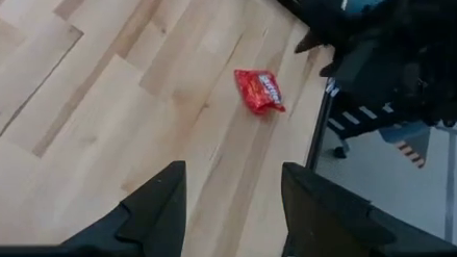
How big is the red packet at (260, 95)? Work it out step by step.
True size ≈ 7.1 cm
Edges: (252, 69), (266, 113)
Size in the image = √((266 − 252)² + (113 − 69)²) = 46 px
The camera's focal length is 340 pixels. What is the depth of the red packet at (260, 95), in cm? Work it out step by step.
Distance from the camera = focal length × true size / size in the image = 340 × 7.1 / 46 = 52.5 cm
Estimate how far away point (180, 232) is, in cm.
9.0
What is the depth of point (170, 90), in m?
0.444
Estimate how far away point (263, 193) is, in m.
0.462
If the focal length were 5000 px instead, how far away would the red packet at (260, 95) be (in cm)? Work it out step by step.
Distance from the camera = focal length × true size / size in the image = 5000 × 7.1 / 46 = 771.7 cm
